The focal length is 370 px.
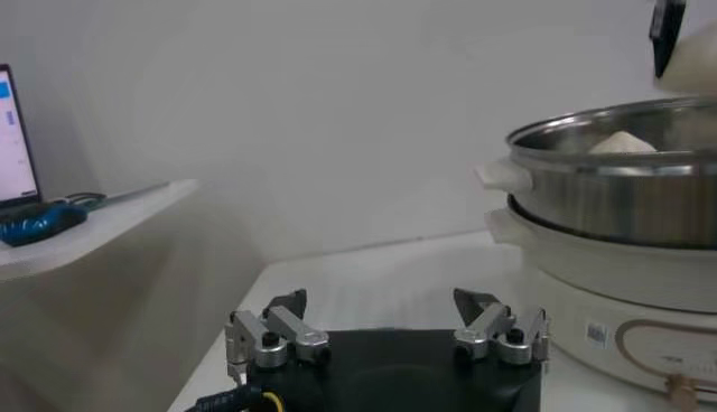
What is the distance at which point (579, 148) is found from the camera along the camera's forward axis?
0.476 m

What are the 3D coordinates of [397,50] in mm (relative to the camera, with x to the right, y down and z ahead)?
(60, -273, 633)

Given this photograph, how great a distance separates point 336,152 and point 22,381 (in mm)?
952

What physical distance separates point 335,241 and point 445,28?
1.437 feet

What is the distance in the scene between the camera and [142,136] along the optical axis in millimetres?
693

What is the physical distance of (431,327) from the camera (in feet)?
1.551

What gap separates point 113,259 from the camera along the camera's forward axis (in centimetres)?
77.6

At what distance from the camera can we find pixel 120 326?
2.717ft

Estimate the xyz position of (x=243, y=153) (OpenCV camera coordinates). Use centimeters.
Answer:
(-22.5, -10.5, 69.8)

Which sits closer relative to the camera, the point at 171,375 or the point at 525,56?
the point at 525,56

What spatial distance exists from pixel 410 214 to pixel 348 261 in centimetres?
15.1

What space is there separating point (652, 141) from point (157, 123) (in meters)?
0.786

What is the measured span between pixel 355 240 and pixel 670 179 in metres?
0.552

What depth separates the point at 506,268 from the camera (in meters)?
0.572

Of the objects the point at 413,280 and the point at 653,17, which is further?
the point at 413,280

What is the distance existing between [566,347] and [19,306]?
42.38 inches

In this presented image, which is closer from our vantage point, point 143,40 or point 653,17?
point 653,17

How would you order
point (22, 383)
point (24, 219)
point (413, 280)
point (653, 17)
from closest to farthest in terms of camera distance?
point (653, 17)
point (24, 219)
point (413, 280)
point (22, 383)

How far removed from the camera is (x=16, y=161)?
631 millimetres

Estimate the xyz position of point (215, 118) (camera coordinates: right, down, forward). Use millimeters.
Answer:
(-271, -169, 679)

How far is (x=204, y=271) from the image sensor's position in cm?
77.9

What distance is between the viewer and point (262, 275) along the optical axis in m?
0.719

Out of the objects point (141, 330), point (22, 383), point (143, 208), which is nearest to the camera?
point (143, 208)
